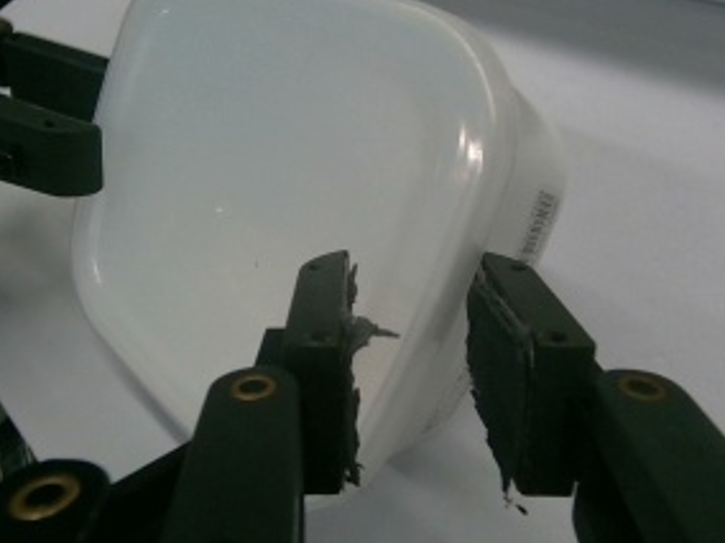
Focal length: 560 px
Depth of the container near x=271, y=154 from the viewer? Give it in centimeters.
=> 13.0 cm
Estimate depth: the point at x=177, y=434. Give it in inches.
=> 8.0 in
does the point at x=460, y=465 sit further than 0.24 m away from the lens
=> no
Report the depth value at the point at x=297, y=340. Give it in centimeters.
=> 7.2 cm
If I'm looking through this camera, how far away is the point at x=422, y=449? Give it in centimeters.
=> 17.4 cm
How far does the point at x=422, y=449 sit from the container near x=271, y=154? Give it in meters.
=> 0.102 m
